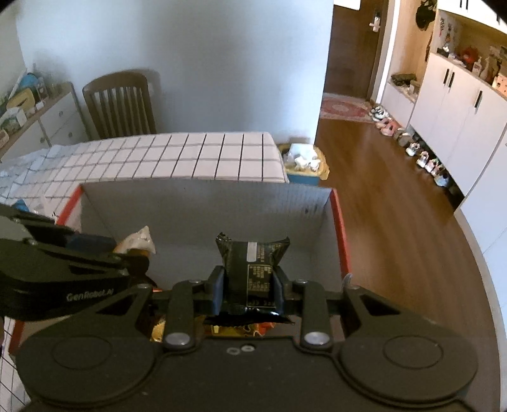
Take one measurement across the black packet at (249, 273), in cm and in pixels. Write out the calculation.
Physical size ≈ 4.1 cm
Edge pixels: (247, 317), (252, 242)
Apparent size = √((252 - 247)² + (317 - 242)²) = 75 px
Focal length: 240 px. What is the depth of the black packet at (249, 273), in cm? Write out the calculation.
Depth = focal length × physical size / apparent size = 240 × 4.1 / 75 = 13.1 cm
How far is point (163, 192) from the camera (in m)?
0.23
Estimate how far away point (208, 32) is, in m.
0.78
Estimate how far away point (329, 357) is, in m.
0.05
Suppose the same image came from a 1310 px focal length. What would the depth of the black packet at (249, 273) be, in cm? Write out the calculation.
Depth = focal length × physical size / apparent size = 1310 × 4.1 / 75 = 71.6 cm
